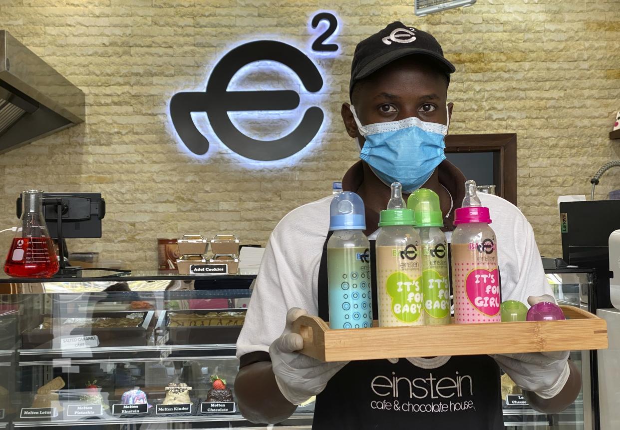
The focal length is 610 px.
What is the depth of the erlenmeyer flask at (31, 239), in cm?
217.2
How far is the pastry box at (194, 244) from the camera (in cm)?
231.4
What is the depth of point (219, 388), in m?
2.314
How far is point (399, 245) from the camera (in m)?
0.945
